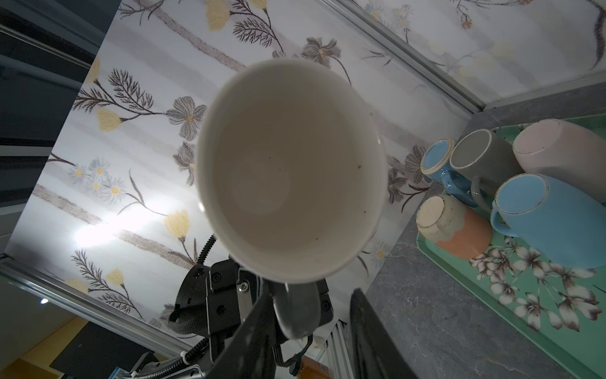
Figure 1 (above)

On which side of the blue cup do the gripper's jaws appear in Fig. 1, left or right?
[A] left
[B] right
A

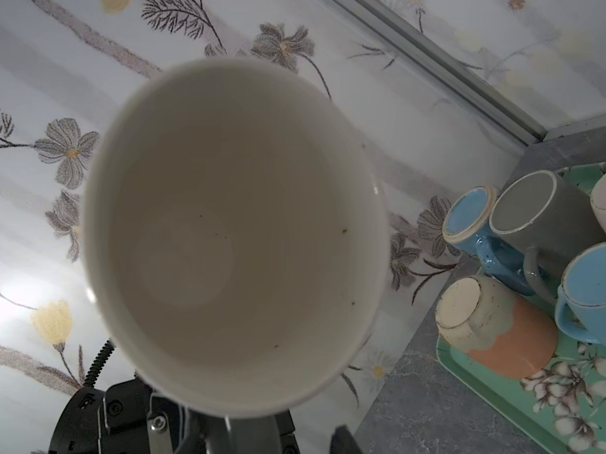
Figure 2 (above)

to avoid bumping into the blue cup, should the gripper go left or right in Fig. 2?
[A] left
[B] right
A

